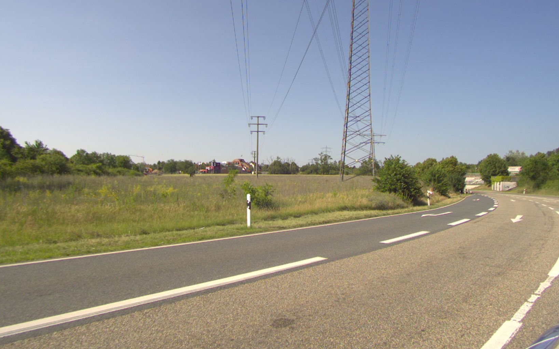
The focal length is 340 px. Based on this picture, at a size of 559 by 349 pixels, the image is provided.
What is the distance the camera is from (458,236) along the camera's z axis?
10146 mm

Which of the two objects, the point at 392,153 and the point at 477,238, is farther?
the point at 392,153

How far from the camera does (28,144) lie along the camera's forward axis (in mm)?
54030

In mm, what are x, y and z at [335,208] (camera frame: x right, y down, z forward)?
(2925, 1705, 17847)

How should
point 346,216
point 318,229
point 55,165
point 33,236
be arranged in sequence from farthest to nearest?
point 55,165 → point 346,216 → point 318,229 → point 33,236

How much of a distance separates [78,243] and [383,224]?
10219 millimetres

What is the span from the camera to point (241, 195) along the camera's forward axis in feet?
65.1

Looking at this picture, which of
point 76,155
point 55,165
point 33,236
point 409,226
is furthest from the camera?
point 76,155

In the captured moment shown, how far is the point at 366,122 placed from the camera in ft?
226

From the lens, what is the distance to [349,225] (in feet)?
41.2

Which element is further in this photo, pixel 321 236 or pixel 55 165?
pixel 55 165

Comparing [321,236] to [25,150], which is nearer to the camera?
[321,236]

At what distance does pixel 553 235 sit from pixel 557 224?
3.80 meters

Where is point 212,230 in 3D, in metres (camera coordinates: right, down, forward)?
(-2.09, 1.67, 10.43)

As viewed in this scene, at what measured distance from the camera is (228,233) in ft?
32.3

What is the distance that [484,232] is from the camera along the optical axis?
11.1 metres

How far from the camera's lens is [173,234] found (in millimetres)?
9572

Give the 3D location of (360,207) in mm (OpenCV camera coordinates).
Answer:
(4637, 1840, 19810)

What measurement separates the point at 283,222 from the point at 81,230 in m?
6.84

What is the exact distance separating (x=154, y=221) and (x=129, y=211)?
253 cm

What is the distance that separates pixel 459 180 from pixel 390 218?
215ft

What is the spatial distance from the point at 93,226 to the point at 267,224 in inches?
230

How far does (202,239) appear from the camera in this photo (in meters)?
8.97
